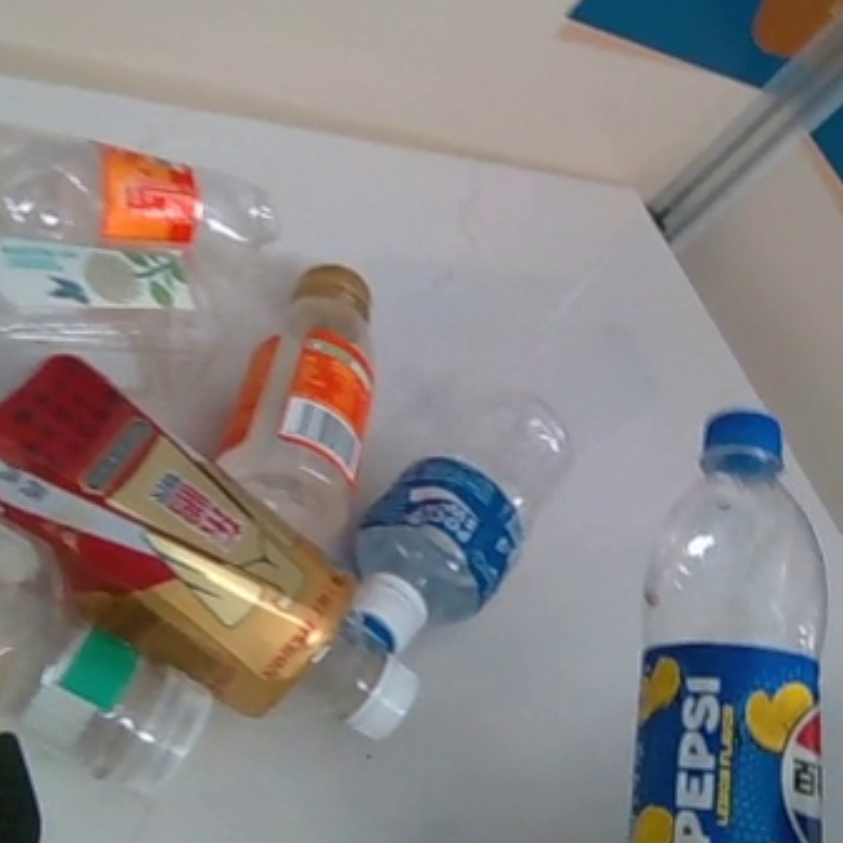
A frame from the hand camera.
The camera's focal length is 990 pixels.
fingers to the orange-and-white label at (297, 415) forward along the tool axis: 287 mm.
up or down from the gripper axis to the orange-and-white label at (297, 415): Down.
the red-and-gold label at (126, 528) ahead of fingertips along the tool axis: 205 mm.
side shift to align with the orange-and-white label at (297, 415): Left: 86 mm.
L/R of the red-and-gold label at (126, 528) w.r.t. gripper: Left.
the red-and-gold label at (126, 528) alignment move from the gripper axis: Left: 127 mm, down: 102 mm.
